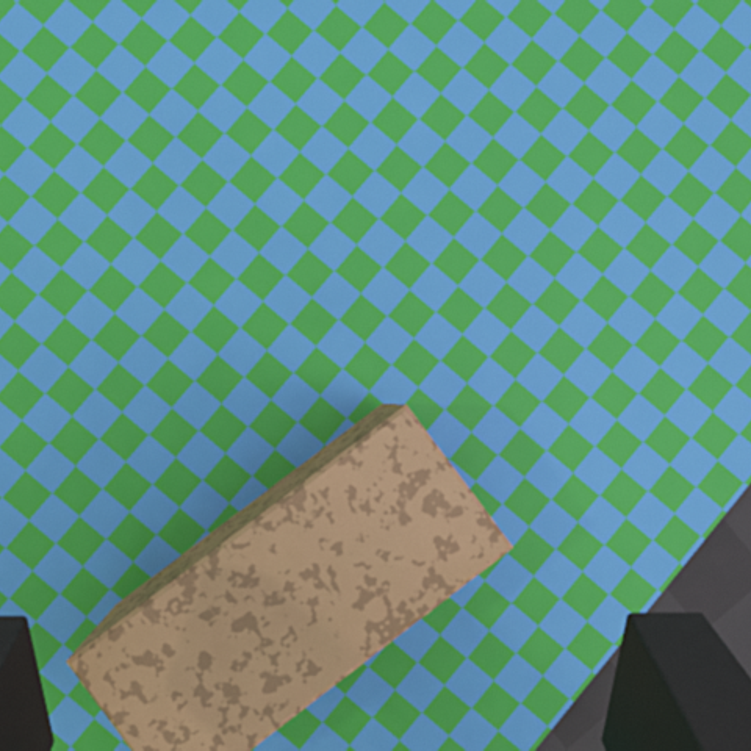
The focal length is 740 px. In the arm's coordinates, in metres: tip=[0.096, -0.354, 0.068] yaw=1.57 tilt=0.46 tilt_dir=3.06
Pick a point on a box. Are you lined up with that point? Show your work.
Box: at (290, 592)
Spot straight below the gripper: (317, 606)
Error right in the picture ≈ -0.005 m
Error up in the picture ≈ 0.003 m
Picture right, in the arm's axes = (cos(yaw), sin(yaw)) = (cos(1.57), sin(1.57)) = (0.001, 1.000)
Picture up, in the arm's axes = (-sin(yaw), cos(yaw)) = (-1.000, 0.001)
Move = error right * picture right + error up * picture up = -0.005 * (0.001, 1.000) + 0.003 * (-1.000, 0.001) = (-0.003, -0.005) m
Goal = tip + move = (0.096, -0.354) + (-0.003, -0.005) = (0.093, -0.359) m
Distance to move = sqrt((-0.003)^2 + (-0.005)^2) = 0.006 m
Lined up (within 0.02 m)? 0.006 < 0.02, so yes
